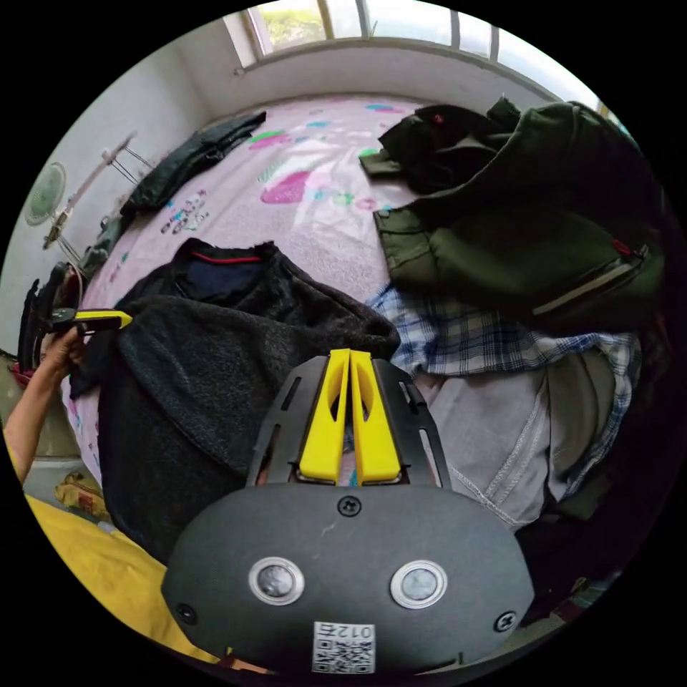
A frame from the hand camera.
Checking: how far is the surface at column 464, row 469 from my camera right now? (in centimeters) 16.5
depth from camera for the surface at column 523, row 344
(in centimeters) 15.8
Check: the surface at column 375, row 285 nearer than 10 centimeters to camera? No
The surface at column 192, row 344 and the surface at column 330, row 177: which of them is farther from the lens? surface at column 330, row 177
